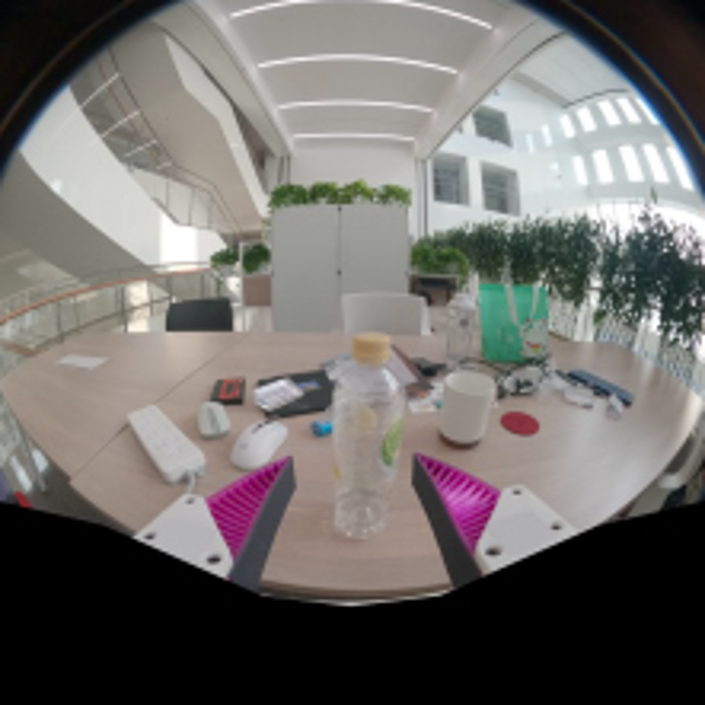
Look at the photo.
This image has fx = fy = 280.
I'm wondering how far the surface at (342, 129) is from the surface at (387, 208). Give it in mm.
6104mm

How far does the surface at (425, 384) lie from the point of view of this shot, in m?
0.617m

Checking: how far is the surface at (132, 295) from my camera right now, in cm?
314.9cm

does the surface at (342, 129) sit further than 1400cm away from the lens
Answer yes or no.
no

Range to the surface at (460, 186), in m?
6.488m

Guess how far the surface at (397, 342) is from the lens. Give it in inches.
41.0in

